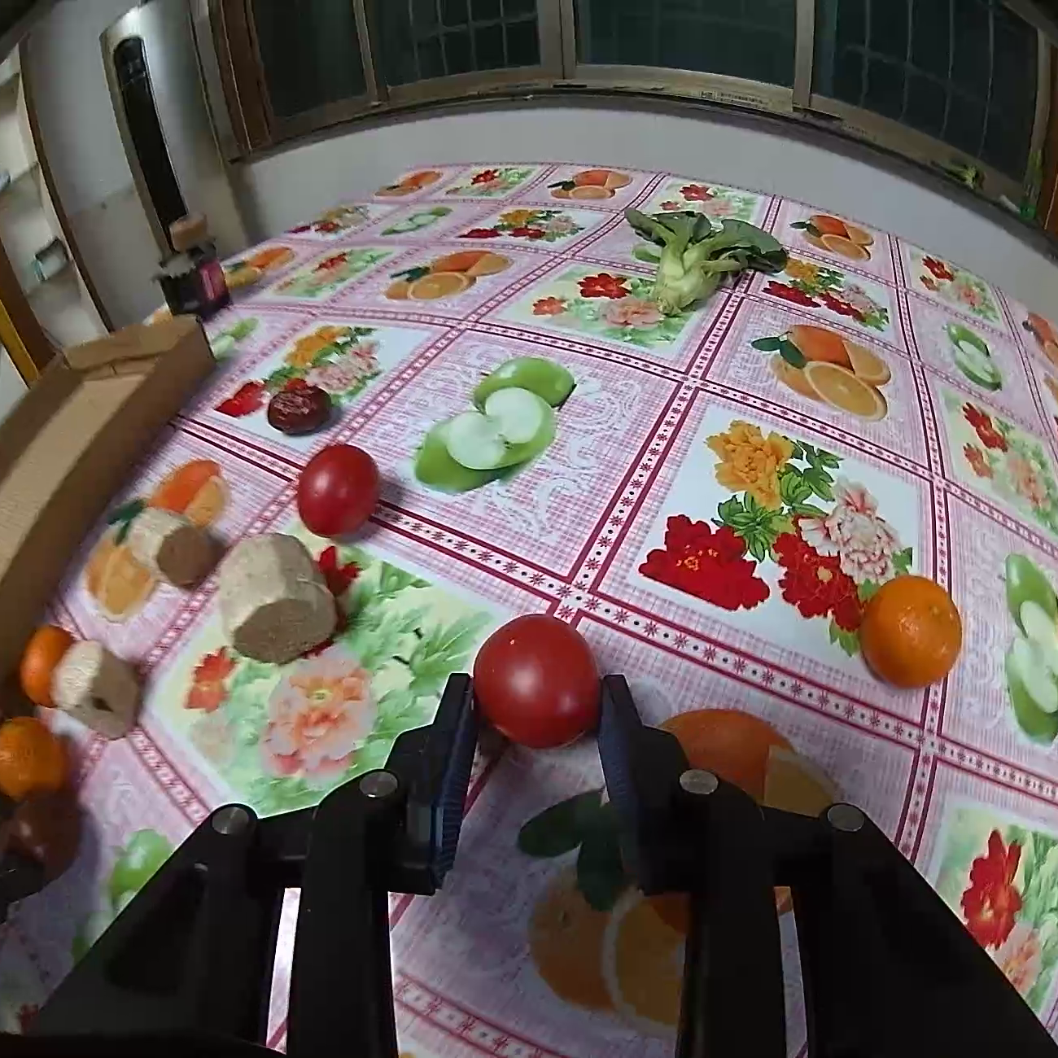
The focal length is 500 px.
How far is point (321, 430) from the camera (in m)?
0.21
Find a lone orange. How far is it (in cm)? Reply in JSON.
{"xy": [910, 629], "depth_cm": 10.9}
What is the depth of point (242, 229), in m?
1.40
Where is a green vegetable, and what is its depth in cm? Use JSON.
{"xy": [692, 252], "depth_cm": 24.8}
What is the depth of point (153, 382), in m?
0.21
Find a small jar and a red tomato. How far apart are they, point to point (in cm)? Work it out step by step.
Small jar: pixel (194, 281), depth ~ 29.1 cm
Red tomato: pixel (537, 691), depth ~ 10.6 cm
Gap across the image ~ 37.8 cm
Depth gap = 29.1 - 10.6 = 18.5 cm
Total distance = sqrt(gap across the image**2 + depth gap**2) = sqrt(37.8**2 + 18.5**2) = 42.1 cm
